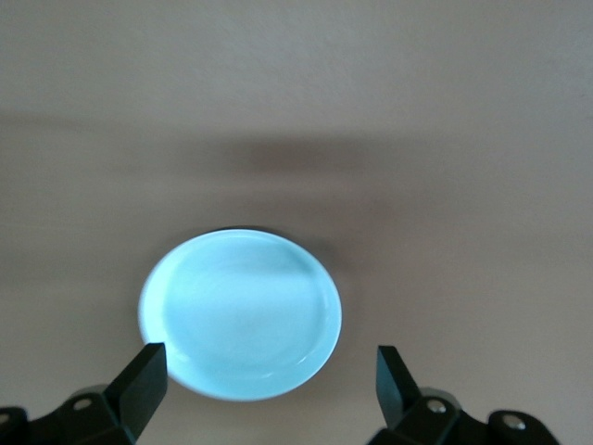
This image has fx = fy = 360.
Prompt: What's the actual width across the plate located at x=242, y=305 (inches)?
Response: ~7.5in

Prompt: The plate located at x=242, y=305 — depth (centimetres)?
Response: ~34.6cm

